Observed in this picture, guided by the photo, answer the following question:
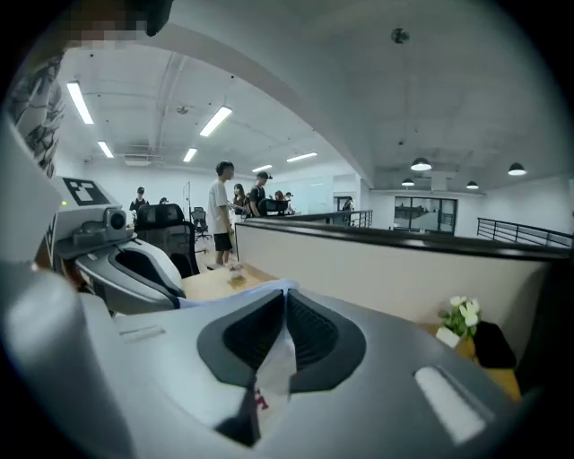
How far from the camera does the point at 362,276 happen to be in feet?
1.27

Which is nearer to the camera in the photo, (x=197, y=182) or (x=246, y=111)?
(x=246, y=111)

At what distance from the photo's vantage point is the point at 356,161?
8.961 ft

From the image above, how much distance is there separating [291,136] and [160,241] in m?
4.79

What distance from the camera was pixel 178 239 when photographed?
896mm

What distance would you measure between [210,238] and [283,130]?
4.38 meters

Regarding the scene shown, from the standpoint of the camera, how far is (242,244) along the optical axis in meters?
0.79

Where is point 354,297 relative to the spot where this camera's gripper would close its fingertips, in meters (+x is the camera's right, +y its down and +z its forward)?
(0.244, 0.198, 0.301)

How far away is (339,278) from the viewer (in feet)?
1.44

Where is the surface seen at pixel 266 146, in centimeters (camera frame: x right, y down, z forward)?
(-74.8, -304.9, 483.3)

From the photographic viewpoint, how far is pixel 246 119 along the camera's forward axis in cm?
311.9

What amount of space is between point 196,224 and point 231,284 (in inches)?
173.25

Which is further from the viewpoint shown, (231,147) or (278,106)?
(231,147)

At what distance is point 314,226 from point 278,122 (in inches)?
162.37

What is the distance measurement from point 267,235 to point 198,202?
5599 mm

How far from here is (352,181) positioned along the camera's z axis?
15.065ft

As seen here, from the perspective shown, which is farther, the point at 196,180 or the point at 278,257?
the point at 196,180

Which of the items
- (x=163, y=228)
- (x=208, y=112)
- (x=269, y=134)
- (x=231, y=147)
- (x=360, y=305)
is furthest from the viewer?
(x=231, y=147)

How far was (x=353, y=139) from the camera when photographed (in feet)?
7.67

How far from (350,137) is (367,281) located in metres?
2.72

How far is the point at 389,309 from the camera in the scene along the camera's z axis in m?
0.33

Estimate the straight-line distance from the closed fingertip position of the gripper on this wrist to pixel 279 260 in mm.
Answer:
515

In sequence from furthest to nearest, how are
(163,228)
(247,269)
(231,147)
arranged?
(231,147), (163,228), (247,269)

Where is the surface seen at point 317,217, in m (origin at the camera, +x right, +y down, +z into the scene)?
(0.388, -0.090, 1.622)

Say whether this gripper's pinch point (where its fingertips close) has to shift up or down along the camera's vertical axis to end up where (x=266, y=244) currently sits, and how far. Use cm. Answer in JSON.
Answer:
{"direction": "down", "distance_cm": 4.2}

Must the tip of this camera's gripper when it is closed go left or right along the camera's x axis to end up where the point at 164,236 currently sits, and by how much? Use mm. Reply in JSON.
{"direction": "left", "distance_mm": 897}

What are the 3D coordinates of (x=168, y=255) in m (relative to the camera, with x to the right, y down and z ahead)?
(-0.869, 0.230, 0.802)
